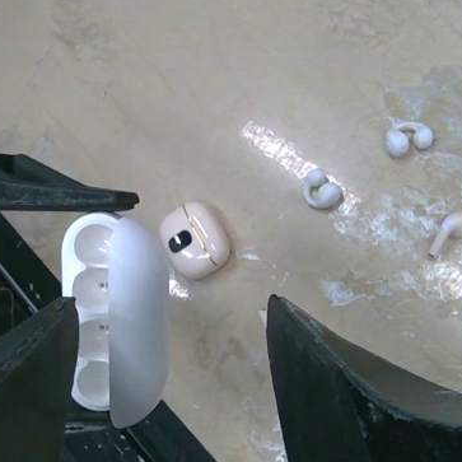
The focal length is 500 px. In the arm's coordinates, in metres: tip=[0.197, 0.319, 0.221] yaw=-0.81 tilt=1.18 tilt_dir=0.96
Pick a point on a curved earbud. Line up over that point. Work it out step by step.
Curved earbud: at (327, 195)
Spot straight below the gripper: (306, 345)
Gap right in the image ≈ 0.023 m
Gap up in the image ≈ 0.097 m
Image right, in the arm's axes = (cos(yaw), sin(yaw)) = (cos(-0.81), sin(-0.81)) = (0.689, -0.724)
Image up, in the arm's axes = (-sin(yaw), cos(yaw)) = (0.724, 0.689)
Move = gap right × image right + gap up × image up = 0.023 × (0.689, -0.724) + 0.097 × (0.724, 0.689) = (0.086, 0.050) m
New position = tip + move = (0.197, 0.319) + (0.086, 0.050) = (0.283, 0.369) m
Length of the move = √(0.086² + 0.050²) = 0.099 m
Lined up already (within 0.02 m)? 0.099 ≥ 0.02, so no
